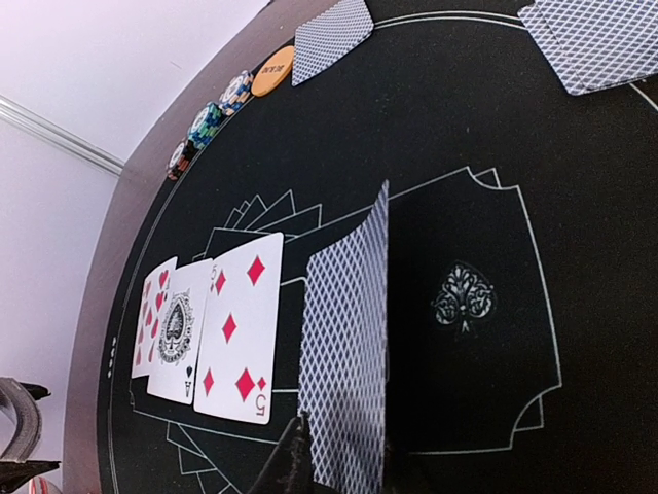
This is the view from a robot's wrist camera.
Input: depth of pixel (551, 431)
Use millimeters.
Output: Roughly 64 mm.
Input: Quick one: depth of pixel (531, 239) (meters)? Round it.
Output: It's about 0.09 m away.
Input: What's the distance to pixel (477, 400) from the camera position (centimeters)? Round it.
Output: Depth: 8 cm.
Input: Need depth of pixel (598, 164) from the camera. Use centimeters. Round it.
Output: Somewhere near 8 cm.
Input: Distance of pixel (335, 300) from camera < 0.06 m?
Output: no
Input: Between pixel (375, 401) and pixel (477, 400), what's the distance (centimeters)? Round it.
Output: 3 cm
